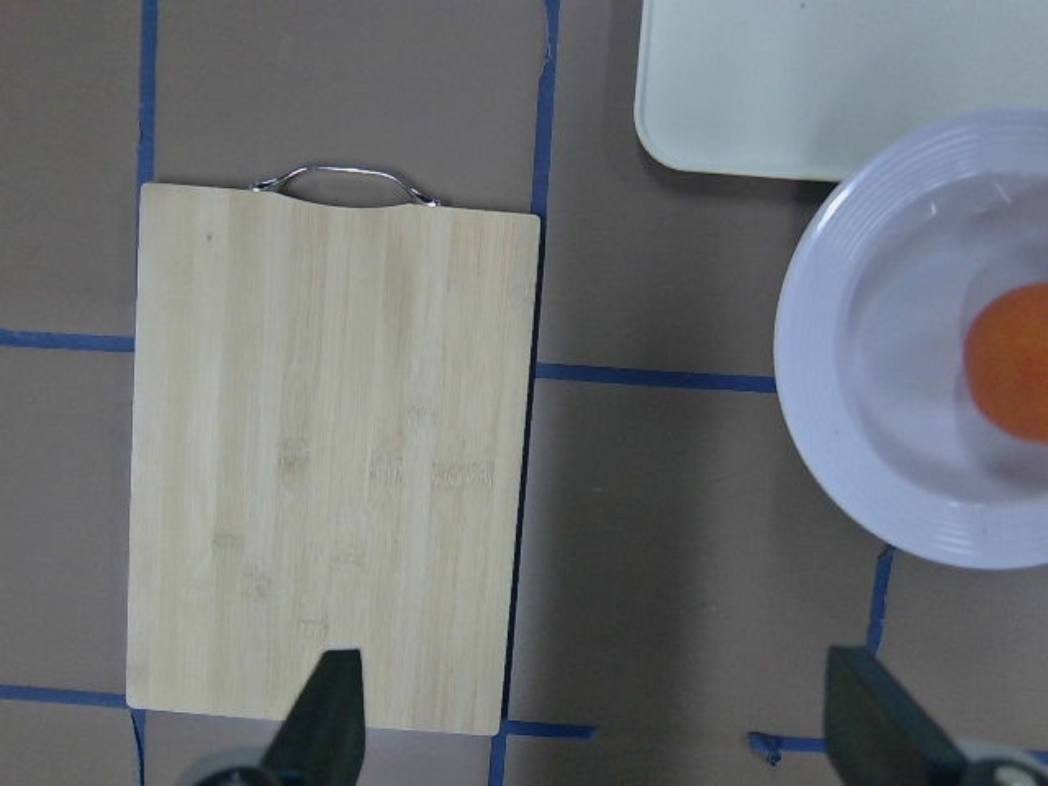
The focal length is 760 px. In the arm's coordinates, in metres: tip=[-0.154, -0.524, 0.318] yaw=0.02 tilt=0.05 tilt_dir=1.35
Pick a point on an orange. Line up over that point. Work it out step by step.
Orange: pixel (1006, 344)
Going straight down, the gripper lands at: (546, 453)
Gap right in the image ≈ 0.252 m
Gap up in the image ≈ 0.063 m
Image right, in the arm's axes = (cos(yaw), sin(yaw)) = (cos(0.02), sin(0.02)) = (1.000, 0.020)
Image up, in the arm's axes = (-sin(yaw), cos(yaw)) = (-0.020, 1.000)
Move = gap right × image right + gap up × image up = 0.252 × (1.000, 0.020) + 0.063 × (-0.020, 1.000) = (0.251, 0.068) m
New position = tip + move = (-0.154, -0.524) + (0.251, 0.068) = (0.097, -0.456) m
Length of the move = √(0.251² + 0.068²) = 0.260 m
Lined up already (within 0.02 m)? 0.260 ≥ 0.02, so no
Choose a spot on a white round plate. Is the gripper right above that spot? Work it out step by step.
White round plate: pixel (934, 230)
Going straight down, the gripper lands at: (546, 453)
Gap right in the image ≈ 0.220 m
Gap up in the image ≈ 0.129 m
Image right, in the arm's axes = (cos(yaw), sin(yaw)) = (cos(0.02), sin(0.02)) = (1.000, 0.020)
Image up, in the arm's axes = (-sin(yaw), cos(yaw)) = (-0.020, 1.000)
Move = gap right × image right + gap up × image up = 0.220 × (1.000, 0.020) + 0.129 × (-0.020, 1.000) = (0.217, 0.133) m
New position = tip + move = (-0.154, -0.524) + (0.217, 0.133) = (0.063, -0.391) m
Length of the move = √(0.217² + 0.133²) = 0.255 m
Lined up (within 0.02 m)? 0.255 ≥ 0.02, so no
